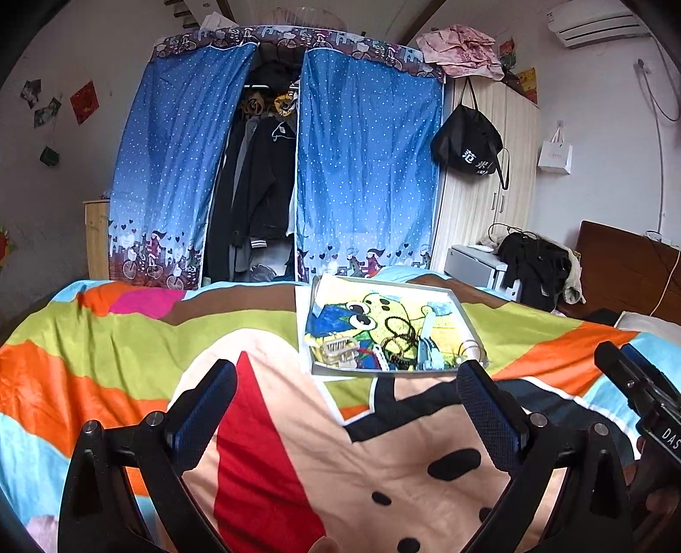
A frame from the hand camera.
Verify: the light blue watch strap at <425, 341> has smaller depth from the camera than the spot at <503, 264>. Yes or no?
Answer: Yes.
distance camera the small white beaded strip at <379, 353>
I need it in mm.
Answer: 470 mm.
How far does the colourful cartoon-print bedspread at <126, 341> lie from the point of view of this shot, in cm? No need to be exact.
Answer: 39 cm.
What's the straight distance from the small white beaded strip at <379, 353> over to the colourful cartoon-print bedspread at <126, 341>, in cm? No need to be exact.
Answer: 50 cm.
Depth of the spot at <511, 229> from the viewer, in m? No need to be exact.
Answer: 1.11 m.
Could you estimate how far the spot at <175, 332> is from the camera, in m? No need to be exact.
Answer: 0.45 m.
